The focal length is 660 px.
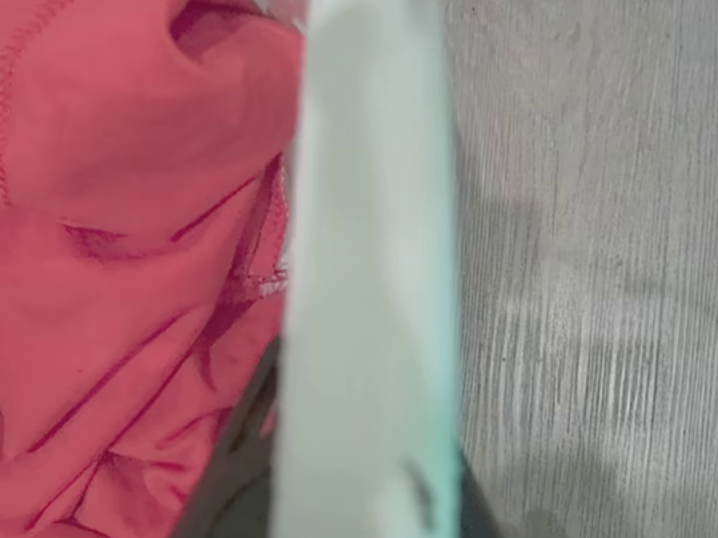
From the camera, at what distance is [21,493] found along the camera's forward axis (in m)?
0.145

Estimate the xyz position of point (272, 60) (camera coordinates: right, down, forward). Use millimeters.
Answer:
(-17, -40, 124)

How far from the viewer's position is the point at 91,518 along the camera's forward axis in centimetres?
15.0

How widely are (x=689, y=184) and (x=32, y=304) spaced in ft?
1.129

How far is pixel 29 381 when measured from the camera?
136 millimetres

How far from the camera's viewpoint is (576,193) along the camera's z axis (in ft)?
1.217

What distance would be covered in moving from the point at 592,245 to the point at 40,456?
30.5 centimetres

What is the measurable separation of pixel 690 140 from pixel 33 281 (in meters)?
0.350

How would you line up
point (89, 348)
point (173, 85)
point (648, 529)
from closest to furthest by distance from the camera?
point (173, 85), point (89, 348), point (648, 529)

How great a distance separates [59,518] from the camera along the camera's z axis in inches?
5.89

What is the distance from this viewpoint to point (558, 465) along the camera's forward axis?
363mm

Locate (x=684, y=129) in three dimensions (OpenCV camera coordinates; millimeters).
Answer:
(178, -77, 367)

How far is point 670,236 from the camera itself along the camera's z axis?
1.198 ft

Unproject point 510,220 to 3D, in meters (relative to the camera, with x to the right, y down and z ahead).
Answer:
(0.084, -0.028, 0.374)

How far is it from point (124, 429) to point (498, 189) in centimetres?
27.5

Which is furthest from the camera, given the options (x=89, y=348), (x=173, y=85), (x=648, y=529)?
(x=648, y=529)

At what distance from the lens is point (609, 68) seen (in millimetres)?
372

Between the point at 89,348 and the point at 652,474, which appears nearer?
the point at 89,348

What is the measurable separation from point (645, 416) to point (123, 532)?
298 mm

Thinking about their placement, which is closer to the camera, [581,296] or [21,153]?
[21,153]

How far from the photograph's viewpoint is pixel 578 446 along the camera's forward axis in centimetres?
36.4

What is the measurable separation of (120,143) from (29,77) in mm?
18

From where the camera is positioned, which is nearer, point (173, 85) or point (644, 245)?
point (173, 85)
